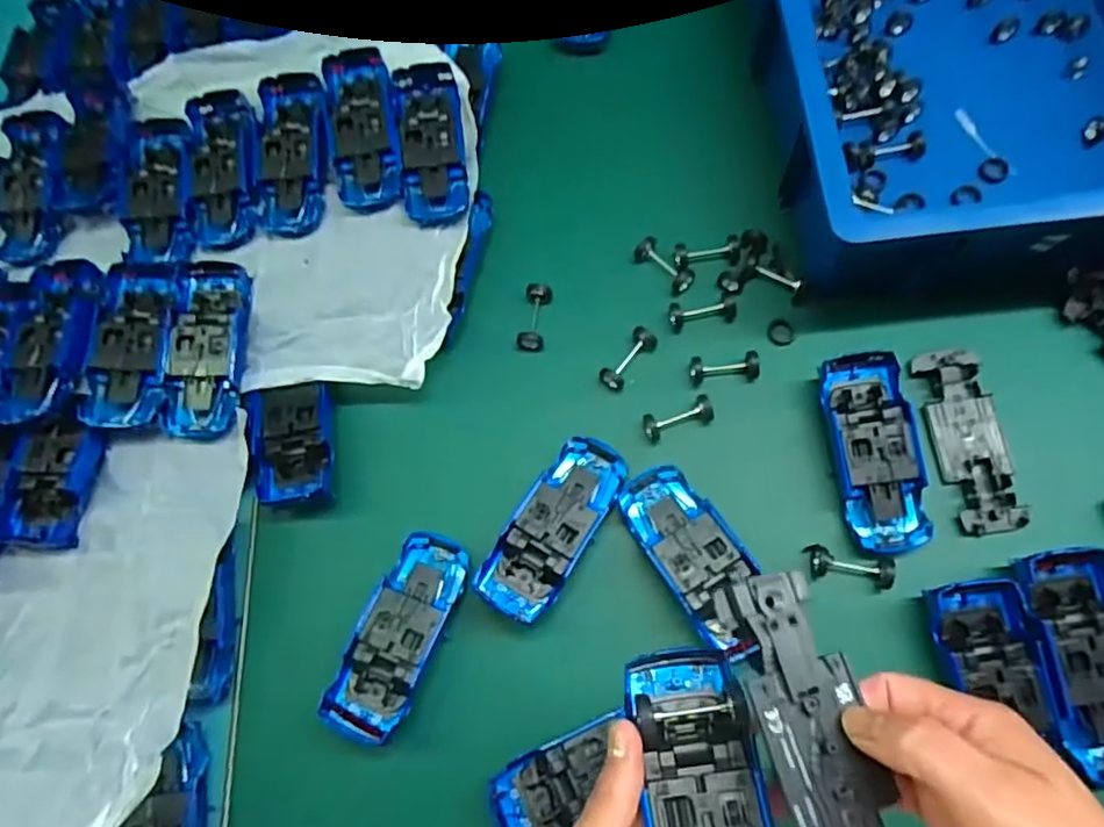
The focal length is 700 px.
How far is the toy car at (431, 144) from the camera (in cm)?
54.6
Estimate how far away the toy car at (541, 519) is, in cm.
46.8
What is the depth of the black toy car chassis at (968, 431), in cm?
46.8
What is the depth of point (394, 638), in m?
0.437
